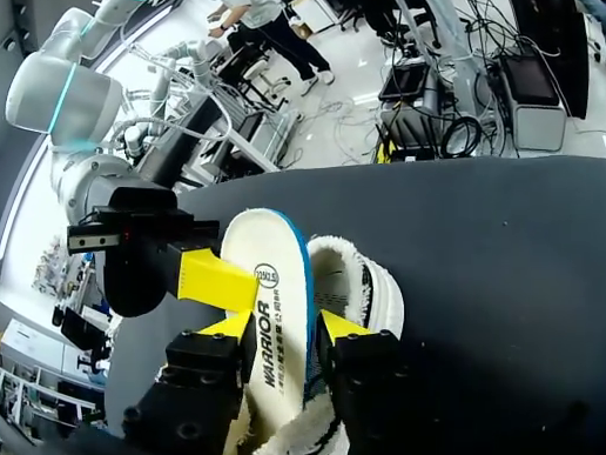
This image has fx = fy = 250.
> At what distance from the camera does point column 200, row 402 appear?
2.3 inches.
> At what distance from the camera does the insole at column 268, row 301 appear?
4.5 inches.
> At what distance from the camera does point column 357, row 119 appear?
59.6 inches.
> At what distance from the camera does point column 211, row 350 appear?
3.1 inches.
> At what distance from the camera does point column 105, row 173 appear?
7.0 inches.
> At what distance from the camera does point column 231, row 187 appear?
14.3 inches.
